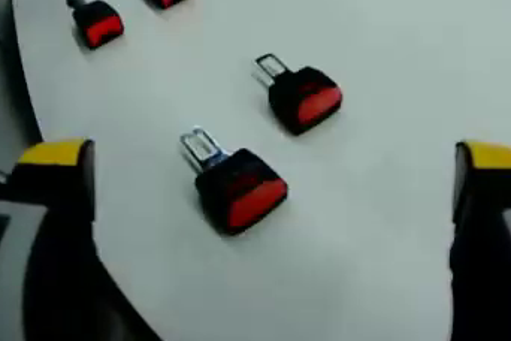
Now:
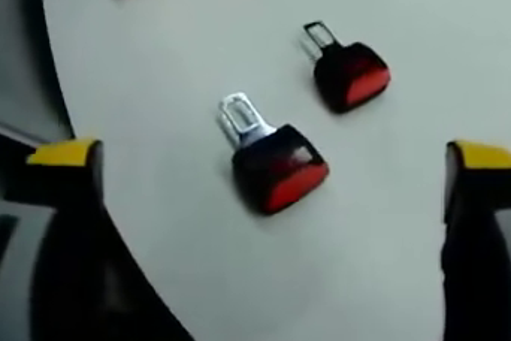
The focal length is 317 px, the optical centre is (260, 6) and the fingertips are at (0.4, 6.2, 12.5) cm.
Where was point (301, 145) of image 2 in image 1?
[257, 167]
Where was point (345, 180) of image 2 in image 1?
[307, 195]
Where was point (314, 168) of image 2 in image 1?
[272, 186]
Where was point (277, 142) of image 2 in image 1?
[234, 166]
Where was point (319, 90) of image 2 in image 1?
[275, 115]
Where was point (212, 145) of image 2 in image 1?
[179, 174]
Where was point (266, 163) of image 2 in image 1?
[225, 185]
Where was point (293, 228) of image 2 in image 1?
[260, 244]
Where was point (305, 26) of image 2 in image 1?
[257, 59]
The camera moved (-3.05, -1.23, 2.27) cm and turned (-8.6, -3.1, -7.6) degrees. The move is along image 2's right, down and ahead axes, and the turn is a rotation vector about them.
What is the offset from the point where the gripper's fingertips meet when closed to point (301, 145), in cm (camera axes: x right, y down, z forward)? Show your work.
Same point in image 1: (257, 167)
Lens distortion: too large to triangulate
Estimated depth ≈ 17.7 cm
Right of the camera ≈ 2.4 cm
Down from the camera ≈ 8.4 cm
Offset = (right, down, depth) − fingertips = (2.4, 8.4, 17.7) − (0.4, 6.2, 12.5) = (2.0, 2.2, 5.2) cm
If I closed now, would that point be between the fingertips? no
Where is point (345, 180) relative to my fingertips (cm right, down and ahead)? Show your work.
Same point in image 1: (307, 195)
Lens distortion: too large to triangulate
Estimated depth ≈ 19.2 cm
Right of the camera ≈ 6.0 cm
Down from the camera ≈ 12.2 cm
Offset = (right, down, depth) − fingertips = (6.0, 12.2, 19.2) − (0.4, 6.2, 12.5) = (5.6, 6.0, 6.7) cm
If I closed now, would that point be between the fingertips? no
